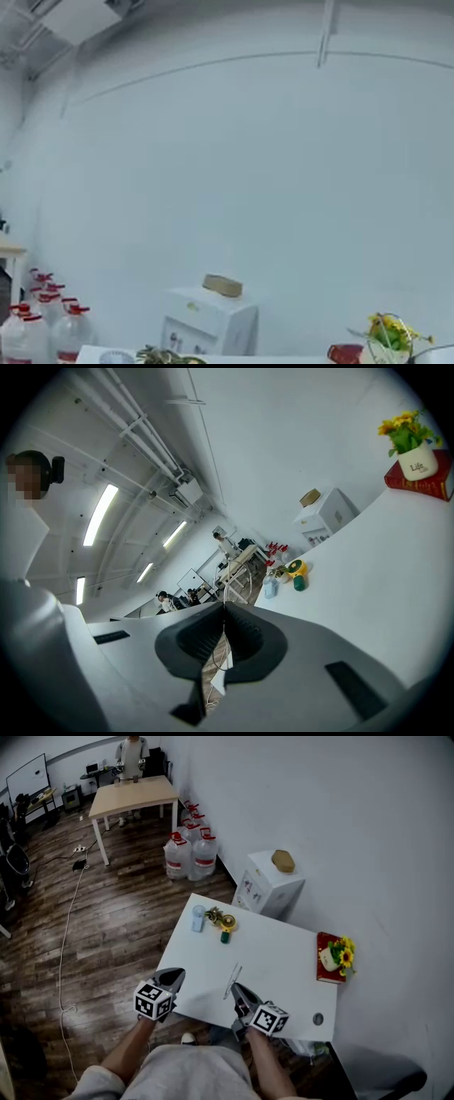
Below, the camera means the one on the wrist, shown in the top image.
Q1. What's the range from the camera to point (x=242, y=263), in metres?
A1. 1.058 metres.

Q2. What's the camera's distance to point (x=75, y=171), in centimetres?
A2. 210.6 centimetres.

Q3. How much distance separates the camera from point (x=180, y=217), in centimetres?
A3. 131.7 centimetres.

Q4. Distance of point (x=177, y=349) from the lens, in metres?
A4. 0.739 metres.

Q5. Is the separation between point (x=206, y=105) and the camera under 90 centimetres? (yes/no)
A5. No.

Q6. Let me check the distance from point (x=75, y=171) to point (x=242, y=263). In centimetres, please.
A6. 186.2 centimetres.

